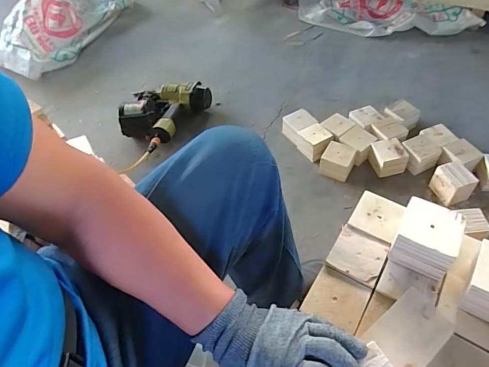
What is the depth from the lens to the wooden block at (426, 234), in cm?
57.1
